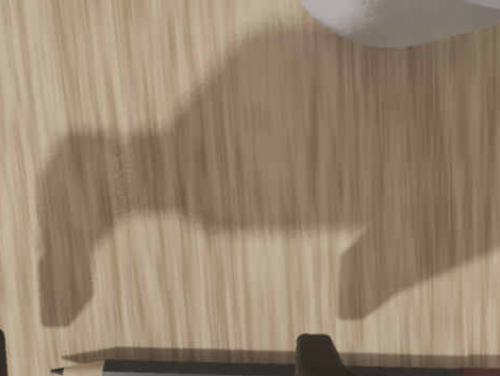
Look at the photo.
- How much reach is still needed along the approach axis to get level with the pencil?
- That'd be 1.9 cm.
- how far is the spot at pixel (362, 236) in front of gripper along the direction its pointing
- The spot at pixel (362, 236) is 2.9 cm ahead.
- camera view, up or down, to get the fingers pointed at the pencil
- Shift down, then it points at the pencil.
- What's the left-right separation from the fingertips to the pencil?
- Probably 3.0 cm right.
